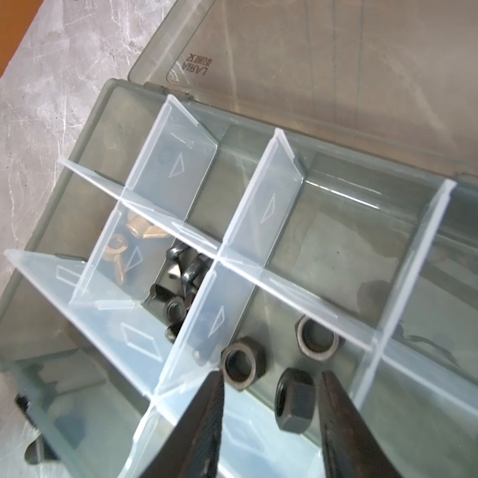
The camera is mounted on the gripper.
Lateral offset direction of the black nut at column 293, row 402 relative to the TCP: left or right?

right

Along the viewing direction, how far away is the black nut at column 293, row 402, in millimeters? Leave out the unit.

134

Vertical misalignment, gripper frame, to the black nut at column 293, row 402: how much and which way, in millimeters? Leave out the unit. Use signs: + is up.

-44

